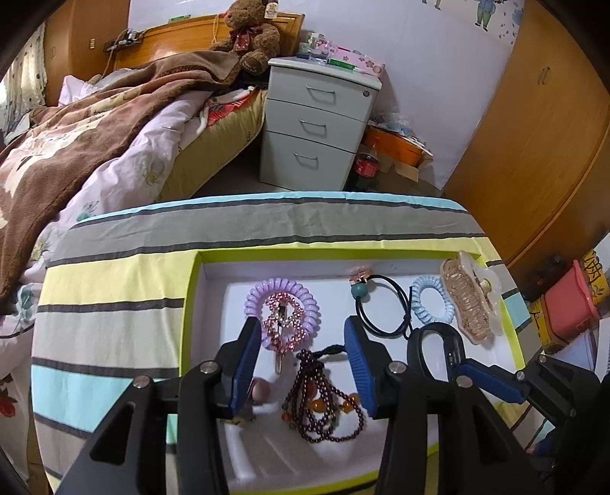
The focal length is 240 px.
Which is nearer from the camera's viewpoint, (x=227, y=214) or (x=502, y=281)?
(x=227, y=214)

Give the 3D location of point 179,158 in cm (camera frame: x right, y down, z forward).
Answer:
(-30.6, -26.0, 48.8)

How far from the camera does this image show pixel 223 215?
0.207m

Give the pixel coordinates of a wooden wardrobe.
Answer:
(534,133)

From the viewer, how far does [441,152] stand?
3.521ft

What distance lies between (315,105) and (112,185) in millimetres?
704

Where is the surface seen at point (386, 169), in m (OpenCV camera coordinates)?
(0.406, -0.443, 1.005)

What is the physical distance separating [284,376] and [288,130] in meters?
0.885

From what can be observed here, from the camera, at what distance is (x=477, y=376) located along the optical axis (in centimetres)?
10.7

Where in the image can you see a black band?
[435,343]

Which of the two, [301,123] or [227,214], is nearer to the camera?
[227,214]

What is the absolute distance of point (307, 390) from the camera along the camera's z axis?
0.126m

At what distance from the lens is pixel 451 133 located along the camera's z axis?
0.964 metres

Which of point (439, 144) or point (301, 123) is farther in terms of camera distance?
point (439, 144)

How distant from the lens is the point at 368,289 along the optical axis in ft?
0.611

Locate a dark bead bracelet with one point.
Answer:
(324, 400)

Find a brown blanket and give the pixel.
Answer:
(95, 126)

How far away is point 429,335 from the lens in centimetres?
17.1

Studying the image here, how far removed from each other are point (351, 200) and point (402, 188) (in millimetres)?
1007

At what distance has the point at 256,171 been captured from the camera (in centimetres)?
105.0

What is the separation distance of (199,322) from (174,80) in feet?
2.623

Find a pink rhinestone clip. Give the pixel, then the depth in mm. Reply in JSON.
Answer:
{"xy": [284, 324], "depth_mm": 152}

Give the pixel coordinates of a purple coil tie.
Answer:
(307, 301)
